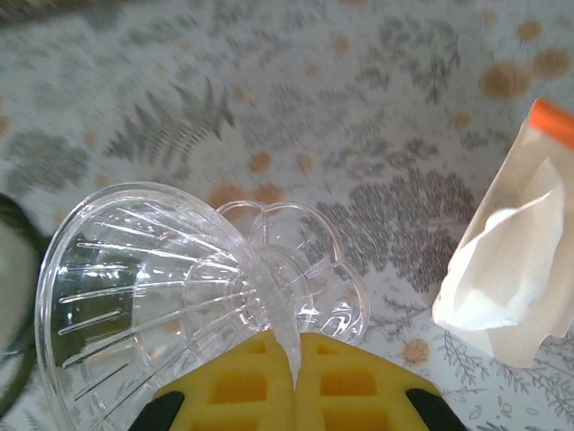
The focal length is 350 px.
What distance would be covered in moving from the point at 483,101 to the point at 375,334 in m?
0.228

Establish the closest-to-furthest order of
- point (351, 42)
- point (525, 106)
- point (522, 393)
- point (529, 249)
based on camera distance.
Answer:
point (529, 249)
point (522, 393)
point (525, 106)
point (351, 42)

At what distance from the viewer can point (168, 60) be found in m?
0.405

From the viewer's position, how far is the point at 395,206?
31.3cm

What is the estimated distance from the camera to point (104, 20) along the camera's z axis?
0.442m

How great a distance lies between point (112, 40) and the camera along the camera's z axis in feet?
1.415

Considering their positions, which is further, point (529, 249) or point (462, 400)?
point (462, 400)

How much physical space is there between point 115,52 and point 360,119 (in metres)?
0.312

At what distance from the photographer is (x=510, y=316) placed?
0.210 m

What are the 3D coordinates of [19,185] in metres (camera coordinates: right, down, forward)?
(-0.317, -0.035, 0.415)

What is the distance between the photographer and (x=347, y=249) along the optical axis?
314 mm

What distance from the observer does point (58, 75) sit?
0.439 m

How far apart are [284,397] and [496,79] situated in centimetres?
35.4

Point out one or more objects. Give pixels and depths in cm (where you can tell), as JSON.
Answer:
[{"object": "orange top strip", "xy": [550, 126], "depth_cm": 17.8}, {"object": "clear ribbed dripper", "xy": [178, 279]}]

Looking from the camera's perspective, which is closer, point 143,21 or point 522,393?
point 522,393

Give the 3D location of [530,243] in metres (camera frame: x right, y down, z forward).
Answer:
(0.131, 0.015, 0.187)

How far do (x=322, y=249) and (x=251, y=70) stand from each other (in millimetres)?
208

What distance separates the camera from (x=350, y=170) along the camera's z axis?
32.9 centimetres
